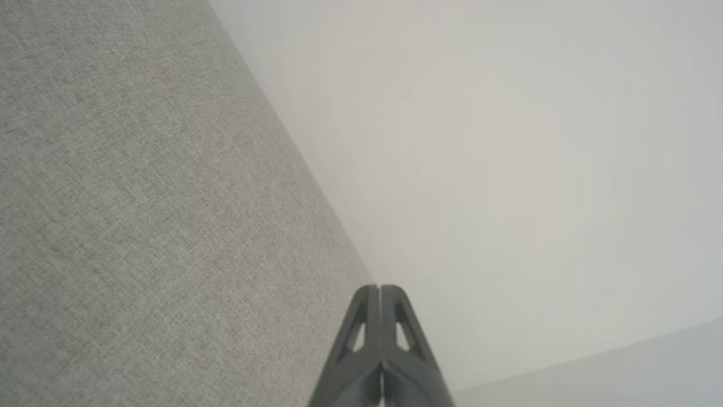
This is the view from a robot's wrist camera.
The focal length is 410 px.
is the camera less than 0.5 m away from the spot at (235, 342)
yes

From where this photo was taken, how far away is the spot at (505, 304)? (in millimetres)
The depth is 708 mm.

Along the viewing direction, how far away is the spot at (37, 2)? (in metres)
The spot at (37, 2) sits about 0.214 m away.

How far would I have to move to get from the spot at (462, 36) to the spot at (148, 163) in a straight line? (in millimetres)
420 mm

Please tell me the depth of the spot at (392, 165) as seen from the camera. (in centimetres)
Around 61.2 cm.

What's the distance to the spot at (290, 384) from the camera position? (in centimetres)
Approximately 25.7 cm.

